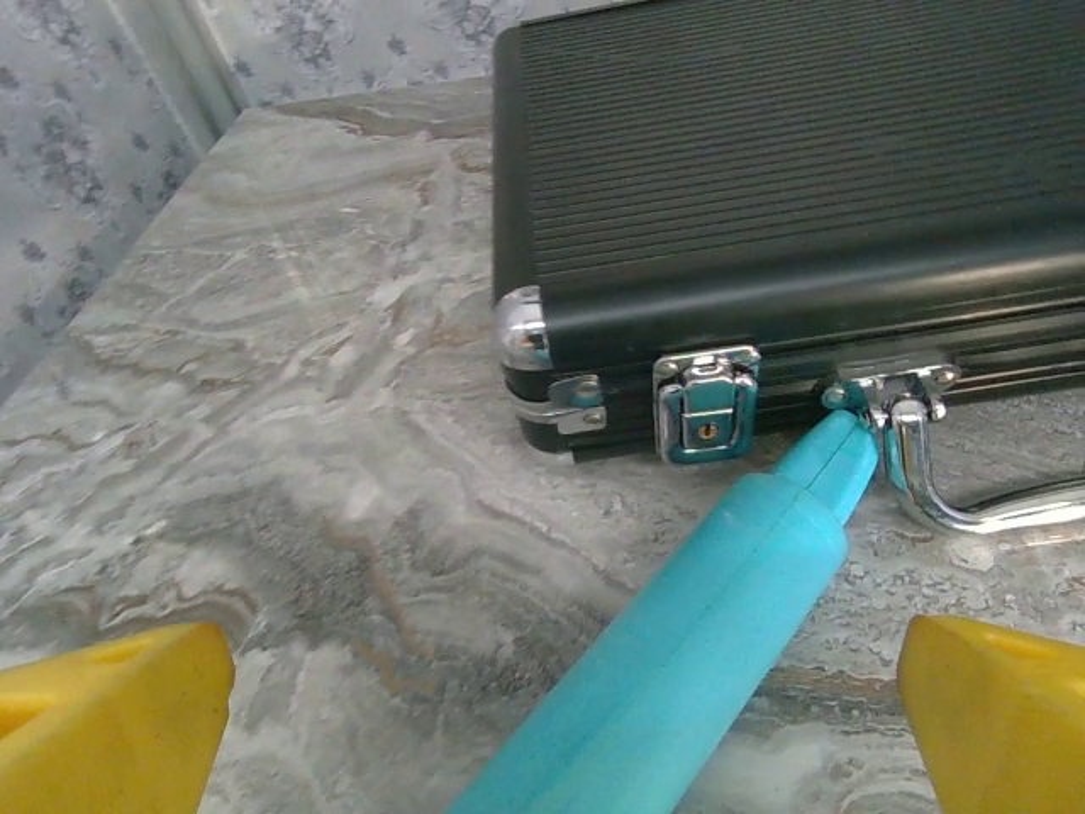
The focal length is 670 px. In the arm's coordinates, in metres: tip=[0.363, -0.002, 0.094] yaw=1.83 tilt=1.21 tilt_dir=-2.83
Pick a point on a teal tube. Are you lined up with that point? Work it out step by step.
Teal tube: pixel (711, 628)
Spot straight below the gripper: (594, 756)
Offset right in the picture ≈ 0.026 m
Offset up in the picture ≈ 0.024 m
Picture right, in the arm's axes = (cos(yaw), sin(yaw)) = (cos(1.83), sin(1.83)) = (-0.256, 0.967)
Picture up, in the arm's axes = (-sin(yaw), cos(yaw)) = (-0.967, -0.256)
Move = offset right × picture right + offset up × picture up = 0.026 × (-0.256, 0.967) + 0.024 × (-0.967, -0.256) = (-0.030, 0.019) m
Goal = tip + move = (0.363, -0.002) + (-0.030, 0.019) = (0.333, 0.017) m
Length of the move = √((-0.030)² + 0.019²) = 0.036 m
Lined up (within 0.02 m)? 0.036 ≥ 0.02, so no
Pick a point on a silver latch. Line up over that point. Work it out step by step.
Silver latch: pixel (707, 404)
Spot straight below the gripper: (594, 756)
Offset right in the picture ≈ 0.033 m
Offset up in the picture ≈ 0.080 m
Picture right, in the arm's axes = (cos(yaw), sin(yaw)) = (cos(1.83), sin(1.83)) = (-0.256, 0.967)
Picture up, in the arm's axes = (-sin(yaw), cos(yaw)) = (-0.967, -0.256)
Move = offset right × picture right + offset up × picture up = 0.033 × (-0.256, 0.967) + 0.080 × (-0.967, -0.256) = (-0.086, 0.011) m
Goal = tip + move = (0.363, -0.002) + (-0.086, 0.011) = (0.277, 0.009) m
Length of the move = √((-0.086)² + 0.011²) = 0.087 m
Lined up to begin with (within 0.02 m)? 0.087 ≥ 0.02, so no
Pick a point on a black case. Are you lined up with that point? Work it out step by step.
Black case: pixel (797, 187)
Spot straight below the gripper: (594, 756)
Offset right in the picture ≈ 0.065 m
Offset up in the picture ≈ 0.131 m
Picture right, in the arm's axes = (cos(yaw), sin(yaw)) = (cos(1.83), sin(1.83)) = (-0.256, 0.967)
Picture up, in the arm's axes = (-sin(yaw), cos(yaw)) = (-0.967, -0.256)
Move = offset right × picture right + offset up × picture up = 0.065 × (-0.256, 0.967) + 0.131 × (-0.967, -0.256) = (-0.143, 0.029) m
Goal = tip + move = (0.363, -0.002) + (-0.143, 0.029) = (0.220, 0.027) m
Length of the move = √((-0.143)² + 0.029²) = 0.146 m
Lined up (within 0.02 m)? 0.146 ≥ 0.02, so no
